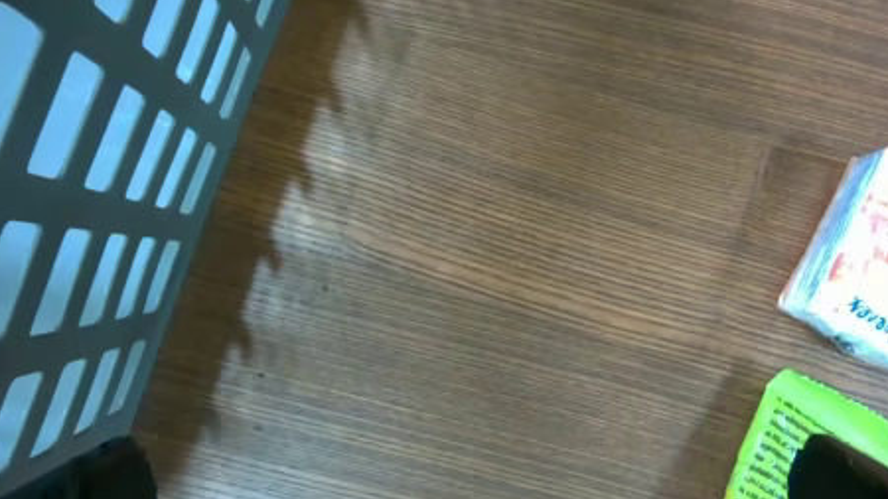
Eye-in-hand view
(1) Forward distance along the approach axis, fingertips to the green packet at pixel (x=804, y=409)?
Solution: 124 millimeters
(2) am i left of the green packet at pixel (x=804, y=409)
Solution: Yes
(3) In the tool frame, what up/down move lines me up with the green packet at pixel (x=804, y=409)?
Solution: 94 millimeters down
